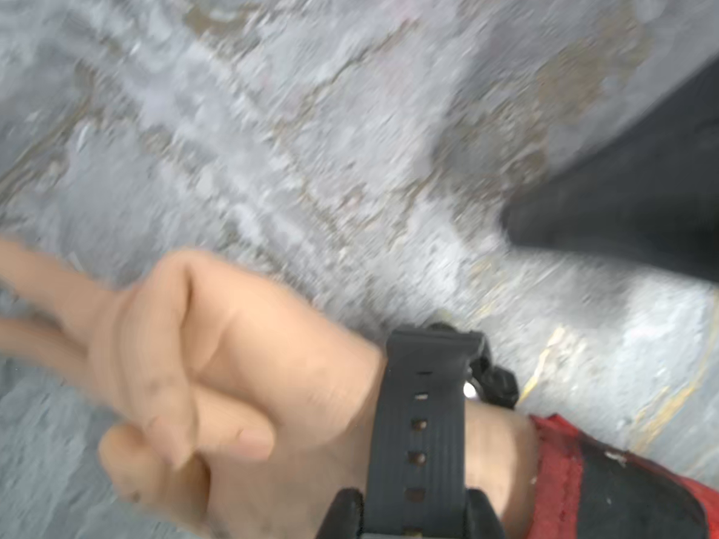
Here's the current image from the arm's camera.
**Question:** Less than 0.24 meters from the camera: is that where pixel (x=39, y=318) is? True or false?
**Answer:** true

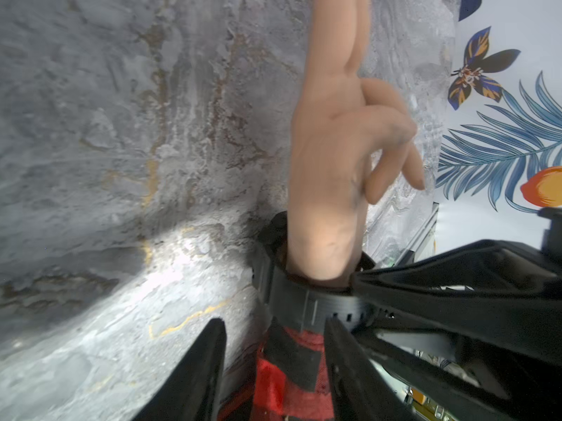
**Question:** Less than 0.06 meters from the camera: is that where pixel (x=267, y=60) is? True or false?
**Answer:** false

